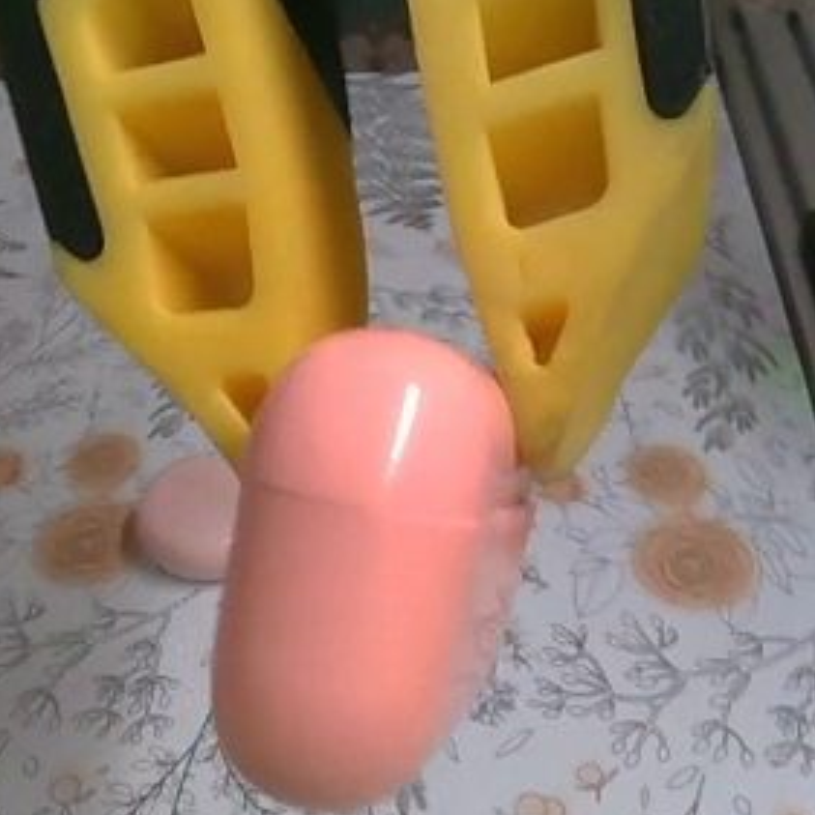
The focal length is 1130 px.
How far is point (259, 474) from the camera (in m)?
0.09
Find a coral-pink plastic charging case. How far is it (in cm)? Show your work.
Position in the image: (384, 491)
Edges: (305, 807), (428, 339)
Size in pixels = √((428 - 305)² + (807 - 339)²) = 484 px
Physical size ≈ 4.1 cm
Depth = focal length × physical size / size in pixels = 1130 × 4.1 / 484 = 9.6 cm
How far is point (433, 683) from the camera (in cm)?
9.6
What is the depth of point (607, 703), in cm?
33.4
